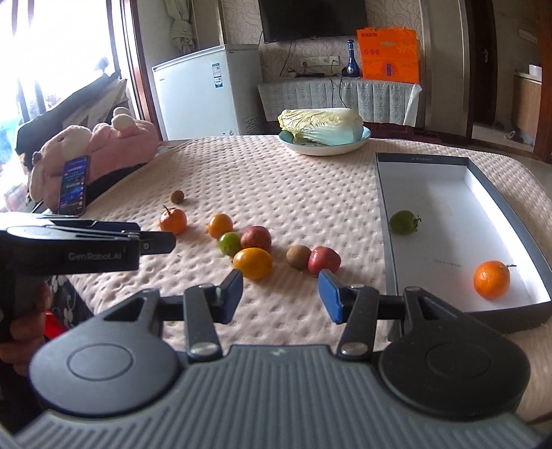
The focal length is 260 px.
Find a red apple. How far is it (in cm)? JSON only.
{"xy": [323, 258], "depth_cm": 23.0}
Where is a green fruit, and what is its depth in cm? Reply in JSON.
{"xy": [403, 223], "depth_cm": 26.3}
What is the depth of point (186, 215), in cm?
37.8
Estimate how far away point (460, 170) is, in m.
0.354
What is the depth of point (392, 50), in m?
1.325
